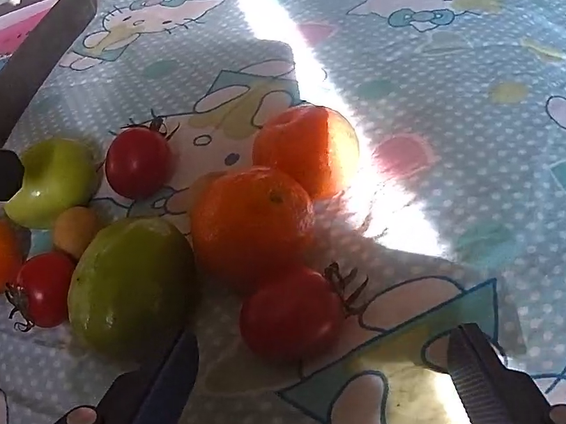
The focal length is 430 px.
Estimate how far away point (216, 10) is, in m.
0.28
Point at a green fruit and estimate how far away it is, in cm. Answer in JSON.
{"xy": [132, 285], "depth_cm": 11.9}
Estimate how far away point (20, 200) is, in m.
0.16
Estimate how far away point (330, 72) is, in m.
0.22
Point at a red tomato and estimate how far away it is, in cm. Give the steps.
Position in the image: (290, 314)
Edges: (246, 344), (338, 294)
Span in pixels = sqrt((338 - 246)^2 + (344 - 294)^2) = 105 px
Physical span ≈ 3.1 cm
Distance from the camera = focal length * physical span / span in pixels = 430 * 3.1 / 105 = 12.7 cm
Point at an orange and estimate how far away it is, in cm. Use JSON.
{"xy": [251, 227], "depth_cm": 12.8}
